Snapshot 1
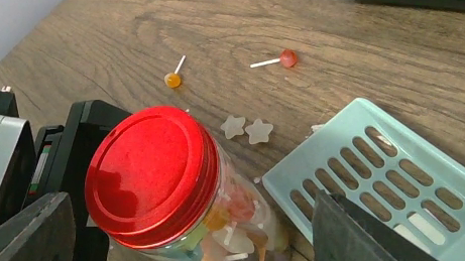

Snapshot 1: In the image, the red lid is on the left.
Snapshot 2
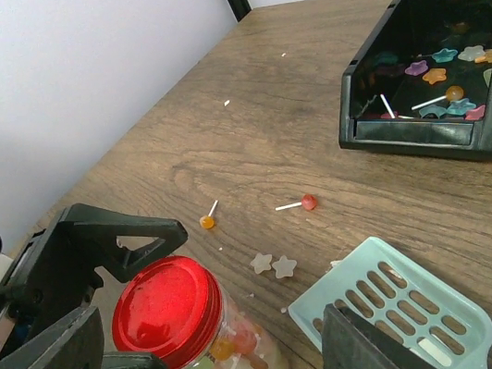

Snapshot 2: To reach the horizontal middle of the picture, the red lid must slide right.
